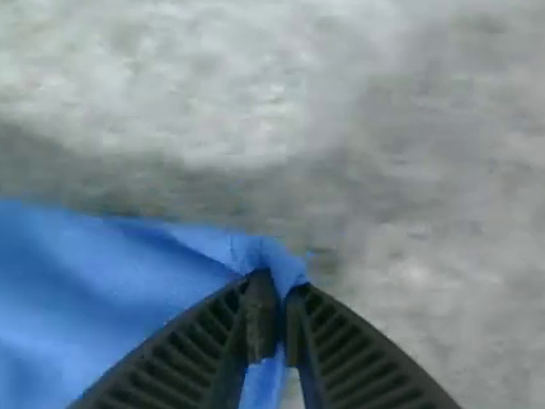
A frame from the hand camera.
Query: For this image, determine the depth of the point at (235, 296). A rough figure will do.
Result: 12 cm
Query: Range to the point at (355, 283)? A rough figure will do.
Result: 15 cm
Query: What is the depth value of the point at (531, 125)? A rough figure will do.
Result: 13 cm
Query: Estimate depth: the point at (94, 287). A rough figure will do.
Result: 14 cm
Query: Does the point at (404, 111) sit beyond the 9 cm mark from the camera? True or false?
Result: true
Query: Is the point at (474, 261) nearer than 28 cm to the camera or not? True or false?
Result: true
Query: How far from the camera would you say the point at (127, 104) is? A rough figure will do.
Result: 14 cm
